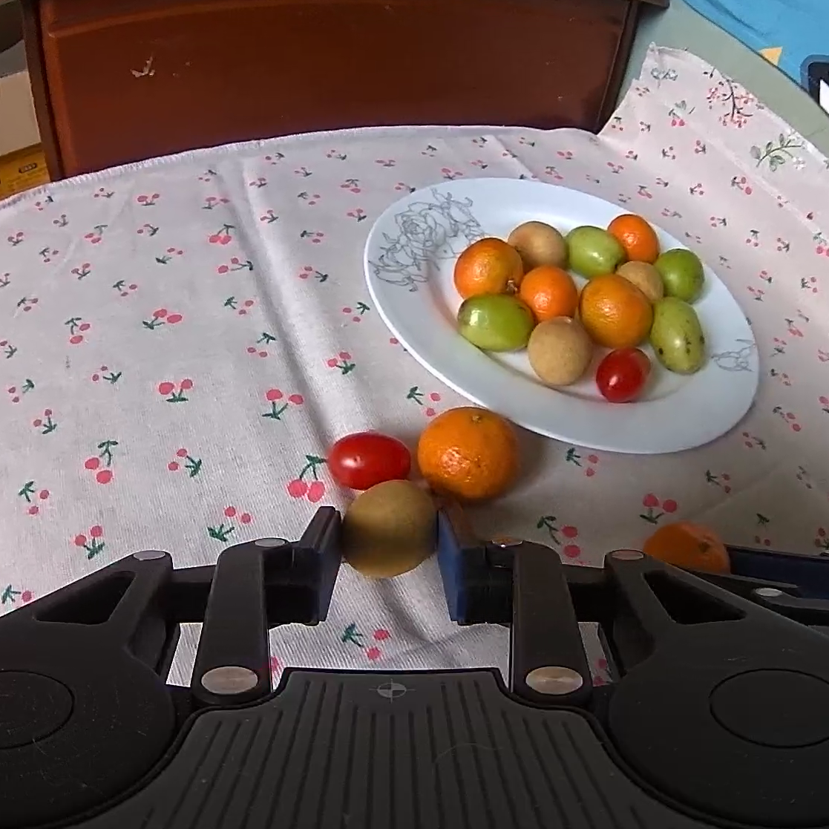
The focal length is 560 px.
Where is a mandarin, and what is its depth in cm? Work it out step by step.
Location: (467, 454)
Edges: (415, 454), (519, 454)
Apparent span = 519 - 415 = 104 px
Actual span: about 3.4 cm
Distance from the camera = focal length * actual span / apparent span = 560 * 3.4 / 104 = 18.3 cm
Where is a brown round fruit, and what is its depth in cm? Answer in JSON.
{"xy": [390, 526], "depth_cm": 14.6}
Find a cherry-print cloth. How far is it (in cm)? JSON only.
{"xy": [59, 333], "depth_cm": 22.2}
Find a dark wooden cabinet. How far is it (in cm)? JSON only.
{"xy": [318, 44], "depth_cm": 30.9}
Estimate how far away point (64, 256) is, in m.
0.258
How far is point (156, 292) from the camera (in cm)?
24.6
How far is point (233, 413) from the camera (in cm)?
20.3
